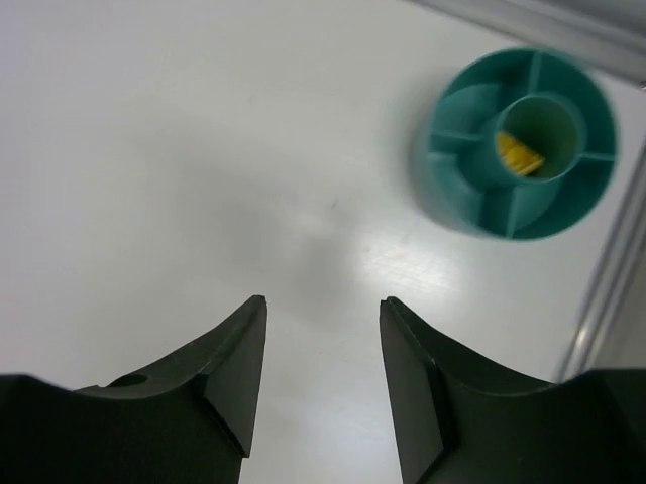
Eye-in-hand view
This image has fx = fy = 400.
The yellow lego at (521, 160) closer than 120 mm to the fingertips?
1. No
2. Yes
1
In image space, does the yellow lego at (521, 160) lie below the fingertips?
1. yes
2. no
2
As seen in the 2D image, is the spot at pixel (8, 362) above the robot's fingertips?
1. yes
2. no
2
